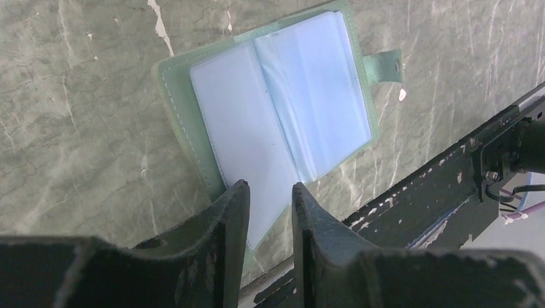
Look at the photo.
> how much farther is point (x=428, y=186) compared to point (x=72, y=132)
No need to be exact. Use a full sentence.
The extra depth of point (x=428, y=186) over point (x=72, y=132) is 15 centimeters.
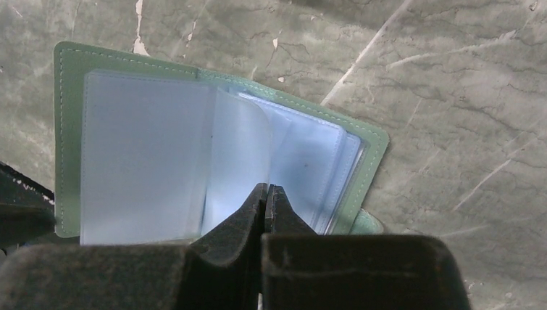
> how much farther is point (x=214, y=134) compared to point (x=374, y=143)
No need to be exact. Use a full sentence.
The extra depth of point (x=214, y=134) over point (x=374, y=143) is 3 centimeters.
